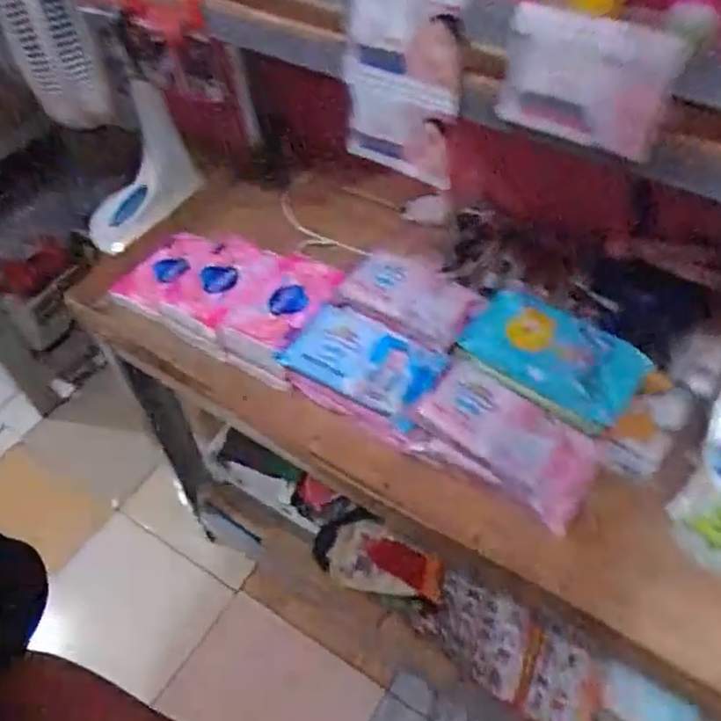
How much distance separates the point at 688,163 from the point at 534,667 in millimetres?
824

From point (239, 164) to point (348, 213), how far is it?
22.4 centimetres

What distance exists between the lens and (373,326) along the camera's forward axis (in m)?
0.808

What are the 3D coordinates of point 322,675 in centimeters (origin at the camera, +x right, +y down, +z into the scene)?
(-8.1, 66.8, 139.2)

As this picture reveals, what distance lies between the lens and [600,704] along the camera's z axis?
38.38 inches

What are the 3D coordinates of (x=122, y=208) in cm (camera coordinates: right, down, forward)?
(-48.5, -30.9, 133.8)

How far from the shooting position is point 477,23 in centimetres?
50.9

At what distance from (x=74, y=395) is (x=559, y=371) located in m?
1.501

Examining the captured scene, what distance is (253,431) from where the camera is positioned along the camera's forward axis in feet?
2.952

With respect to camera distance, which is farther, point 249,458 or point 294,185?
point 249,458

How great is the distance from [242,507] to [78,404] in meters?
0.707

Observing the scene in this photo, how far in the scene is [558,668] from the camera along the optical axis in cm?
100.7

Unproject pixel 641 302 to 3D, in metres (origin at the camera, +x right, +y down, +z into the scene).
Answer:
(0.386, -0.079, 0.902)

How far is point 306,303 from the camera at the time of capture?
0.849 metres

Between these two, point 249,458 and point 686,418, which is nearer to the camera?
point 686,418

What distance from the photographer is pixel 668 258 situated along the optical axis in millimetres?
867

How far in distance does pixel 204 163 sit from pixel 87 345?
0.832 metres

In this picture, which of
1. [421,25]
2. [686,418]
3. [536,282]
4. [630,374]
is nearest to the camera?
[421,25]

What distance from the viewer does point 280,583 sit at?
4.612 feet

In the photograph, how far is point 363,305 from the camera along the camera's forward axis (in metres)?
0.832

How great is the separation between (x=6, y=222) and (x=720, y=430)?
1.569 m

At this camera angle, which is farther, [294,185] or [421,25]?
[294,185]

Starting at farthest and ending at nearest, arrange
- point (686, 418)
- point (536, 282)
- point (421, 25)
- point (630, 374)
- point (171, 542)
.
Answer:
point (171, 542)
point (536, 282)
point (686, 418)
point (630, 374)
point (421, 25)
